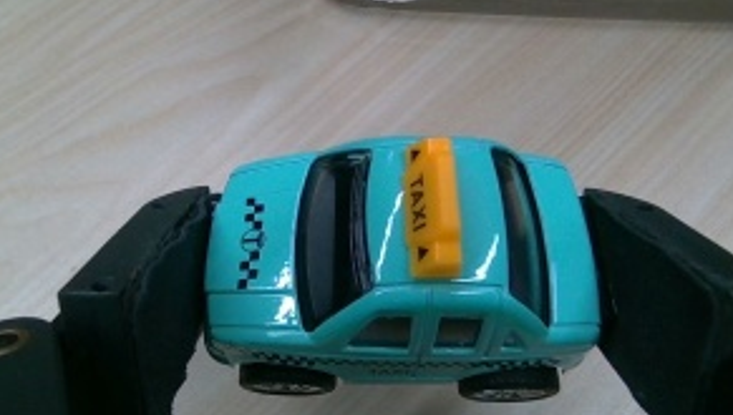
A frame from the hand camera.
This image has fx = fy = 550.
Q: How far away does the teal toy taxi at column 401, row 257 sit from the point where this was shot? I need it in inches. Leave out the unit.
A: 3
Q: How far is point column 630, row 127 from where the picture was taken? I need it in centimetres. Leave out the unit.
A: 18
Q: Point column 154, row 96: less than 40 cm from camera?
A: Yes.
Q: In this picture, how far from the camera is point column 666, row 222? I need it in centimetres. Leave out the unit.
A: 8
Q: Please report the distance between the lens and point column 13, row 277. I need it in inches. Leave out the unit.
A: 6
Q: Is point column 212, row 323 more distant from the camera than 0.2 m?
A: No.
